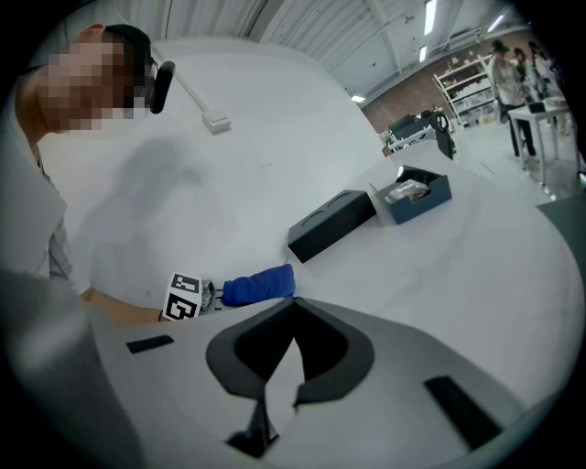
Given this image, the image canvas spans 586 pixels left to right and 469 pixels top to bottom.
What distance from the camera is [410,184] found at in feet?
0.85

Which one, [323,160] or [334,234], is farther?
[323,160]

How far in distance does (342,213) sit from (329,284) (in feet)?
0.56

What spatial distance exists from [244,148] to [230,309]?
543 mm

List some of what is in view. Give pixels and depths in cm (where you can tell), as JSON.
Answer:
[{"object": "tabletop", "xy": [476, 267]}, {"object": "cloth", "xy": [260, 284], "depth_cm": 27.4}]

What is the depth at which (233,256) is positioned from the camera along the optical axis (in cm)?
41.0

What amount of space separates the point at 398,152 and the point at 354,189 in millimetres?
453

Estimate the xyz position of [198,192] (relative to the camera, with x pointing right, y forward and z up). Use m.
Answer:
(-0.308, 0.377, 0.125)

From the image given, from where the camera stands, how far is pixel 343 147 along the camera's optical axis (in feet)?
2.88

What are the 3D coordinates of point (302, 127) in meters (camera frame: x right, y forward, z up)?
(0.042, 0.681, 0.599)

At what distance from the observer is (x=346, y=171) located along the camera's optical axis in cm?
82.8

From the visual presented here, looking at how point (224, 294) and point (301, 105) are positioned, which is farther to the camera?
point (301, 105)

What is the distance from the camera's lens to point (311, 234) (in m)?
0.34

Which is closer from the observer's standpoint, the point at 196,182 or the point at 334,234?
the point at 334,234

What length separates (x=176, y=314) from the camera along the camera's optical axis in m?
0.17

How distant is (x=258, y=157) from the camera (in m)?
0.51

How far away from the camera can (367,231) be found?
296 mm

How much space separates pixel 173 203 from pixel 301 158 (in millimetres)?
572
